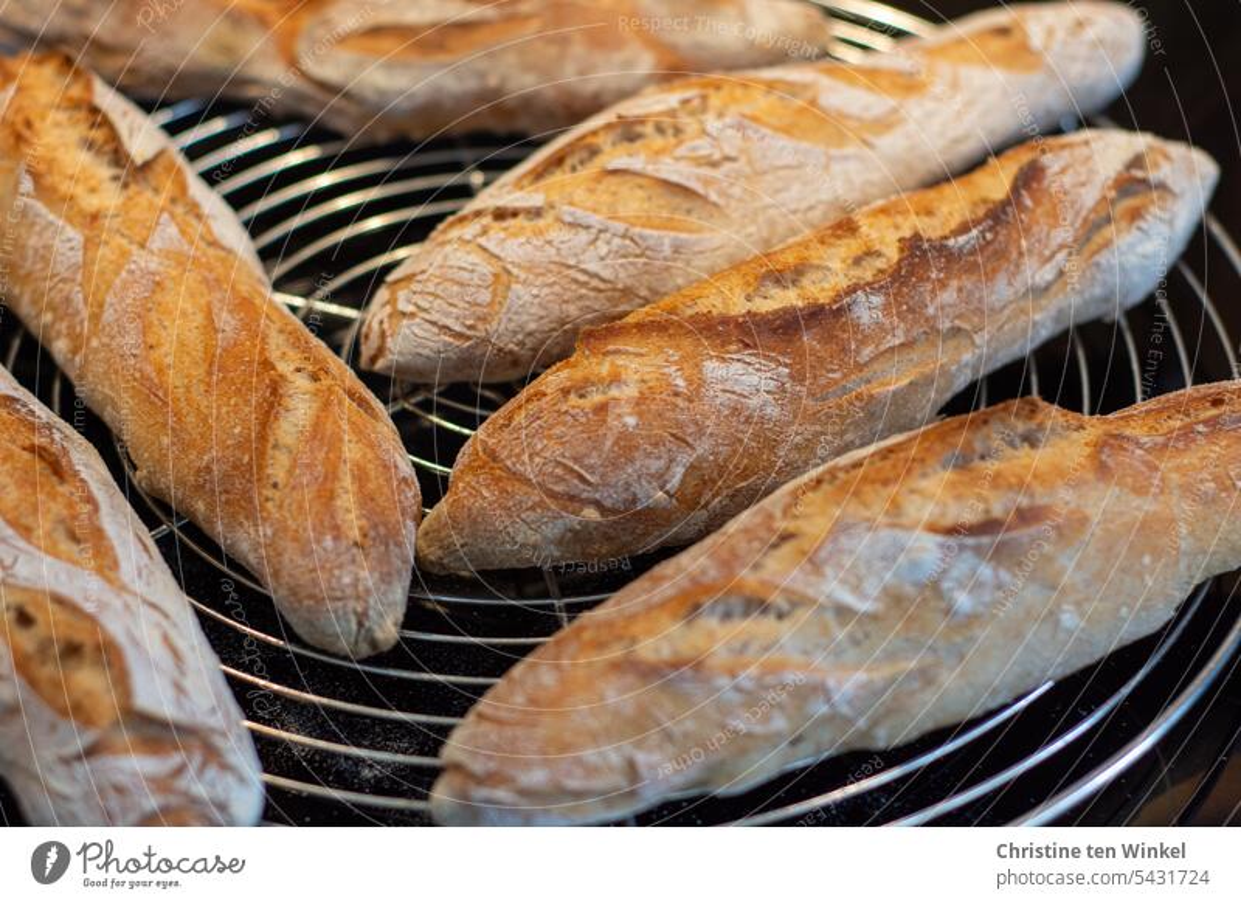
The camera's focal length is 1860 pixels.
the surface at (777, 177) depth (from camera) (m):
0.538
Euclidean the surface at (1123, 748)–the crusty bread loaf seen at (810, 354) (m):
0.126
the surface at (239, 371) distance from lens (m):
0.480
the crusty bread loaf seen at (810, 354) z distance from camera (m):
0.483
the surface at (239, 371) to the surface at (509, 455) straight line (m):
0.074
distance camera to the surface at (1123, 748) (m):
0.447
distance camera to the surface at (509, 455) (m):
0.471
